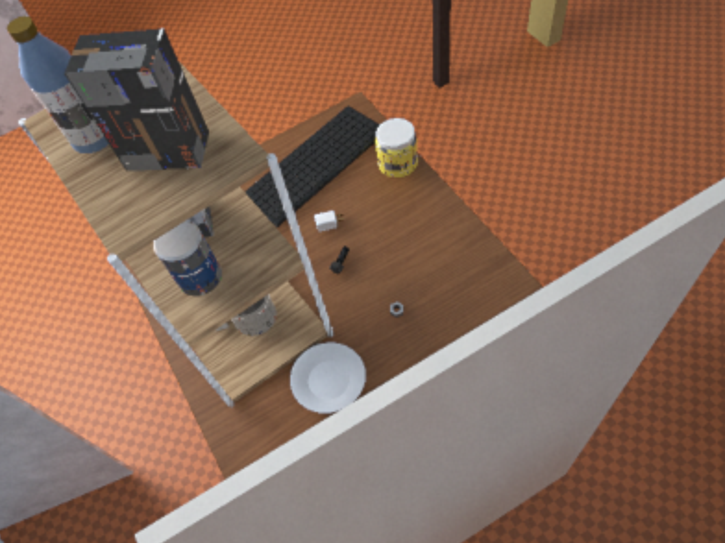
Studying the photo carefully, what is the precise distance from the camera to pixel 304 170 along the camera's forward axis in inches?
56.74

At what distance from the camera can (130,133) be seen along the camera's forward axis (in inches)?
30.11

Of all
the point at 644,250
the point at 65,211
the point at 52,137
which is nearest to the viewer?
the point at 644,250

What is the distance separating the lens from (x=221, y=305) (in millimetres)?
982

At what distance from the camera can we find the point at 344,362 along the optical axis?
1.178m

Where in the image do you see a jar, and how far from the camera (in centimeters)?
(396,148), 134.4 centimeters

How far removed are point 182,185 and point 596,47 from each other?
224.3cm

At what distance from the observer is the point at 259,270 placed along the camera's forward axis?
101.0 cm

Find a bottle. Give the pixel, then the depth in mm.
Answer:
(52, 85), 757 mm

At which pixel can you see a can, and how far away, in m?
(189, 259), 0.914 m

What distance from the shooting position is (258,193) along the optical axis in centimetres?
142.1

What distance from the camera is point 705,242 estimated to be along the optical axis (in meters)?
0.744

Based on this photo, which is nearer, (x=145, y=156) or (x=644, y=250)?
(x=644, y=250)

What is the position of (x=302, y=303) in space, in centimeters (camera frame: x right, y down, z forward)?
(-12.3, 6.6, 125.1)

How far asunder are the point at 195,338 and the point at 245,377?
0.242 metres

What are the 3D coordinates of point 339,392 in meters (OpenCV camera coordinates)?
(-0.044, 0.226, 1.149)

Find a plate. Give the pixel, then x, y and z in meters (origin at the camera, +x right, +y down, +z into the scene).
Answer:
(328, 377), at (-0.066, 0.202, 1.168)

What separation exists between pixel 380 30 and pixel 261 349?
1.988 m

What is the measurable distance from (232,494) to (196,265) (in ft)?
1.501

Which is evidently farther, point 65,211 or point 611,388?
point 65,211

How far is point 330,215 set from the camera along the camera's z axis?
53.11 inches
